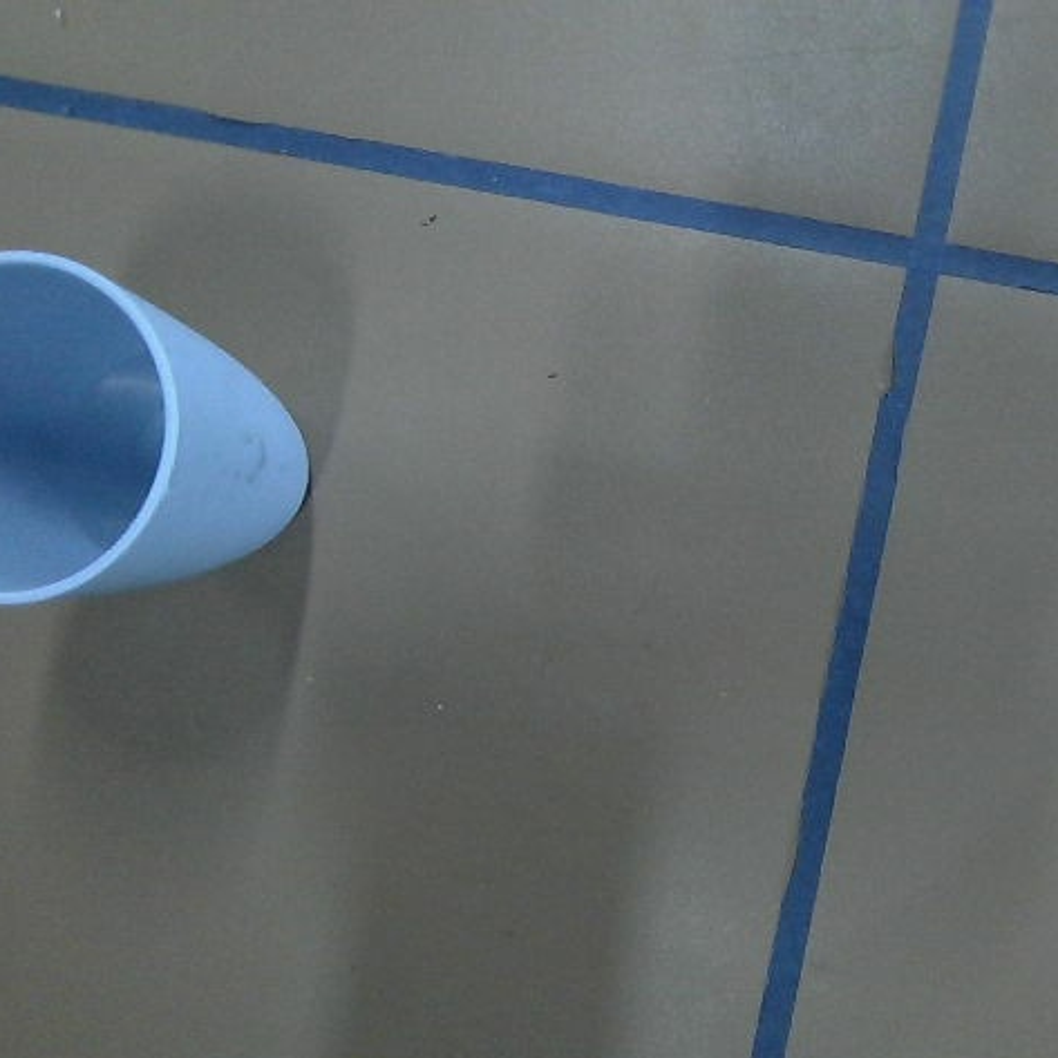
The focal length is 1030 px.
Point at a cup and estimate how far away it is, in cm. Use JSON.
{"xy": [128, 459], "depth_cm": 31.2}
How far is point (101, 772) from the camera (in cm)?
33.2
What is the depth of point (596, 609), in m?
0.327
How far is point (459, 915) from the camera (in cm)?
32.5
